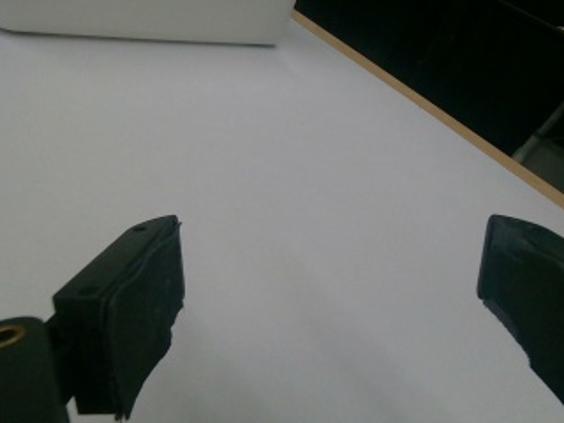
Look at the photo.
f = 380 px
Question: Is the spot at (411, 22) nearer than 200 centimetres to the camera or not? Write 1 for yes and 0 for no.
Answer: 1

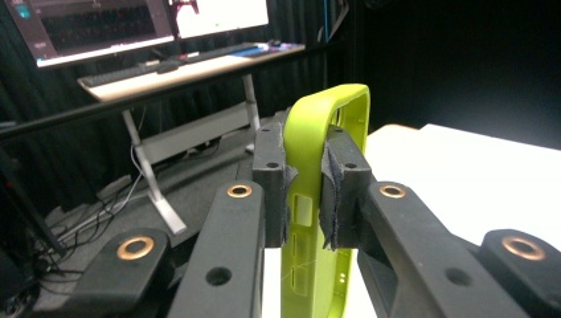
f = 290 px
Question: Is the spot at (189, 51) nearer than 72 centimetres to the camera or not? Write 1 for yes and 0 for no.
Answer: 0

